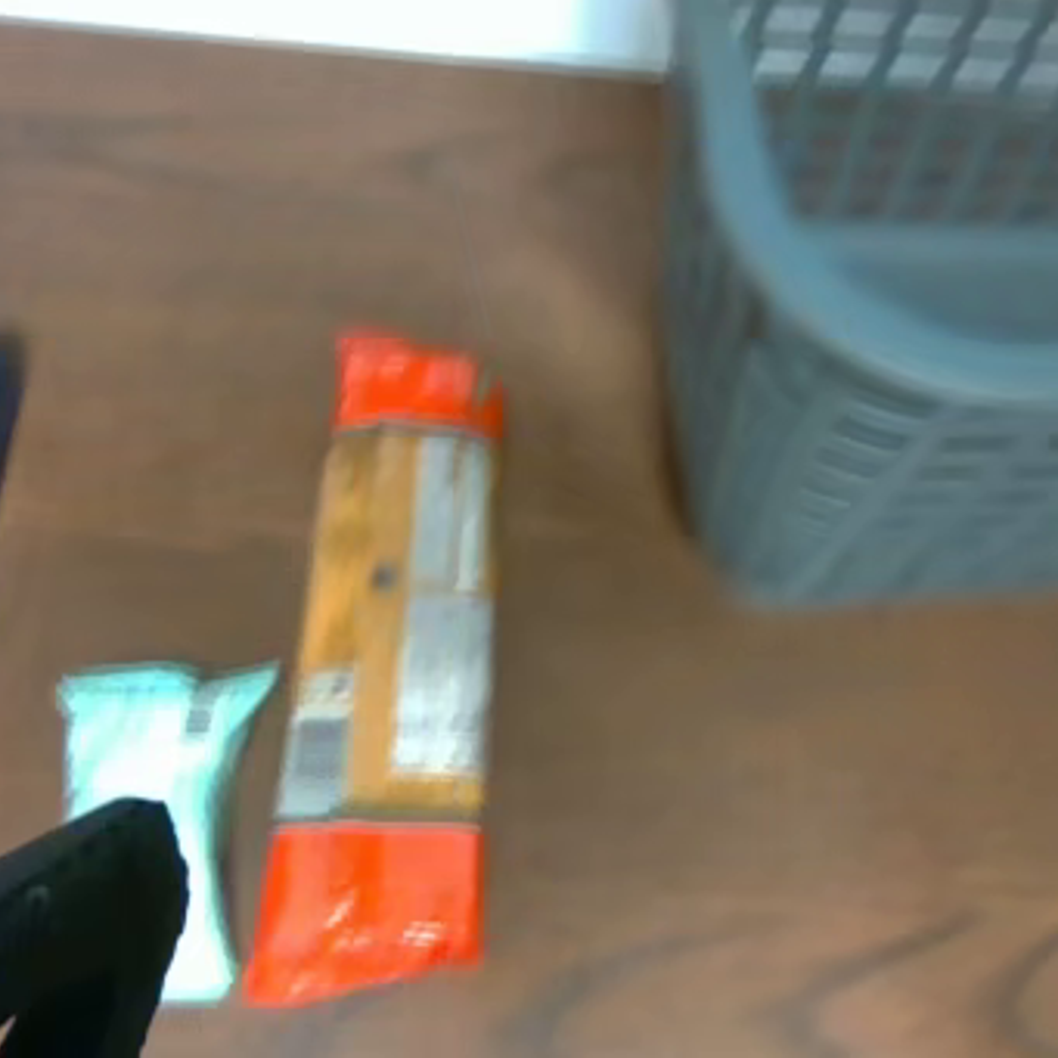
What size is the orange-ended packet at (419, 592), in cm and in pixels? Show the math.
True size ≈ 28.1 cm
Opposite edges: (358, 985), (456, 356)
Size in pixels = √((456 − 358)² + (985 − 356)²) = 637 px
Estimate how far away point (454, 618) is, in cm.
44.7
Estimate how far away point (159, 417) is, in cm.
50.2
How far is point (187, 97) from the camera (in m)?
0.597
